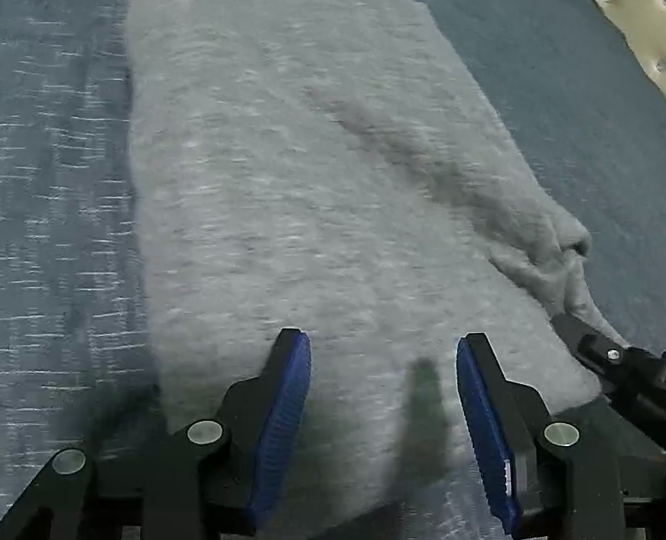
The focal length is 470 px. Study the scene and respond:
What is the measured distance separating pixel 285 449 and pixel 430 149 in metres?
0.141

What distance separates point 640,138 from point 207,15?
60.7 centimetres

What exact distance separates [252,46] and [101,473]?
0.551 ft

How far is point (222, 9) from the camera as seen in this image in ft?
0.595

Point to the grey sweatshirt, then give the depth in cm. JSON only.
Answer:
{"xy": [304, 156], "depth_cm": 16.5}

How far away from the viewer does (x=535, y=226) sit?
19.0 centimetres

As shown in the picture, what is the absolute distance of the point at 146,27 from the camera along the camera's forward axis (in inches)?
6.58

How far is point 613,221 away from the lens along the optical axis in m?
0.385

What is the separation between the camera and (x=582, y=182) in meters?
0.387

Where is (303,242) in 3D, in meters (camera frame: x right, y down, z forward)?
(-0.009, -0.008, 0.146)

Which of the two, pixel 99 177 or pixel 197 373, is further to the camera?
pixel 99 177

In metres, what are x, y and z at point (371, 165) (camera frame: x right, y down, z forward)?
(0.015, -0.041, 0.183)

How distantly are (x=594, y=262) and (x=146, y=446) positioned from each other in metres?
0.339

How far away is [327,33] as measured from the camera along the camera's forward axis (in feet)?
0.685

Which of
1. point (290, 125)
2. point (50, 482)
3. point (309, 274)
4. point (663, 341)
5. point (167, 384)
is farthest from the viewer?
point (663, 341)

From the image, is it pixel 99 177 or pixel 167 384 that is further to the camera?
pixel 99 177

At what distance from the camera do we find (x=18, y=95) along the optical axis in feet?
0.522

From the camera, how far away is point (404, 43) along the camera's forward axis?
0.736 feet
